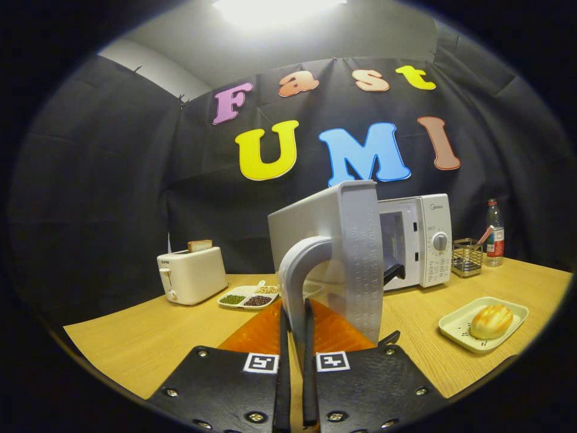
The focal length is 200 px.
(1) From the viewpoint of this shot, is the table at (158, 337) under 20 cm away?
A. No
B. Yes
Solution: A
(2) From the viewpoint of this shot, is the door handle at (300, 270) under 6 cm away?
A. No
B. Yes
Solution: A
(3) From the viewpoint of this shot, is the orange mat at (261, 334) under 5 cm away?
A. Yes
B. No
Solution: B
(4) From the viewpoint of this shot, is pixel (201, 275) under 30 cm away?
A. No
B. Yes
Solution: A
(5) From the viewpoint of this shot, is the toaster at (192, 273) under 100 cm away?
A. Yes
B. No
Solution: A
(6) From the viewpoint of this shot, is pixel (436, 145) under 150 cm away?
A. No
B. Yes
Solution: B
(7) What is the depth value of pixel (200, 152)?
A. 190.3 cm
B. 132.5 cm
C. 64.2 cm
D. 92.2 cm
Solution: D
